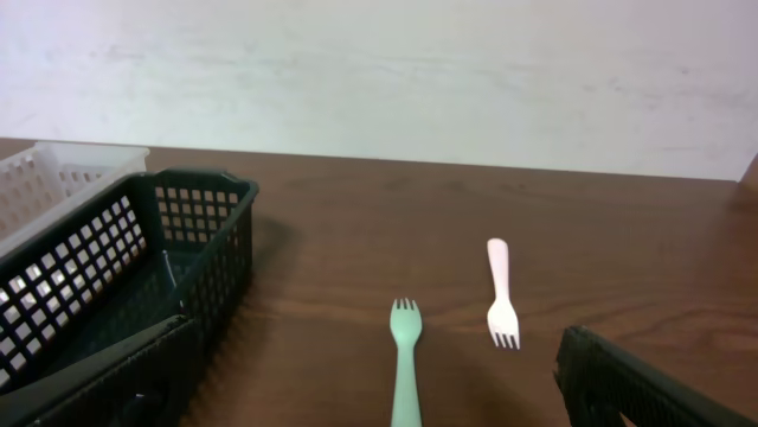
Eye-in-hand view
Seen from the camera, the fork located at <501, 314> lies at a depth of 33.1 cm.
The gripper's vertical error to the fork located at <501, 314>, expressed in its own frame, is 14.7 cm down.
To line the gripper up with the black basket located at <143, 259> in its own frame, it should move 22.4 cm left and 12.2 cm down.
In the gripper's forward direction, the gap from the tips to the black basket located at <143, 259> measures 24.1 cm.
